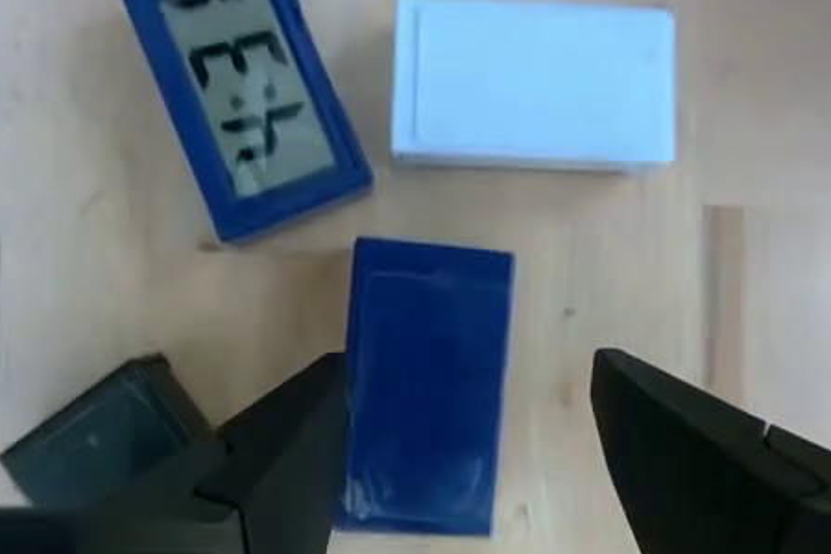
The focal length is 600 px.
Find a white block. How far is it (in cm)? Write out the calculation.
Location: (534, 82)
Edges: (395, 78), (675, 89)
Apparent span = √((675 − 395)² + (89 − 78)²) = 280 px
True span ≈ 6.2 cm
Distance = focal length × true span / apparent span = 600 × 6.2 / 280 = 13.3 cm
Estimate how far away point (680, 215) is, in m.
0.149
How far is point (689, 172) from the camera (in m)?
0.149
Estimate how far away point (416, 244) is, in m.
0.128
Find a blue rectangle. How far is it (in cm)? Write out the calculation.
Location: (433, 289)
Edges: (412, 530), (435, 247)
Apparent span = √((435 − 412)² + (530 − 247)²) = 284 px
True span ≈ 6.0 cm
Distance = focal length × true span / apparent span = 600 × 6.0 / 284 = 12.7 cm
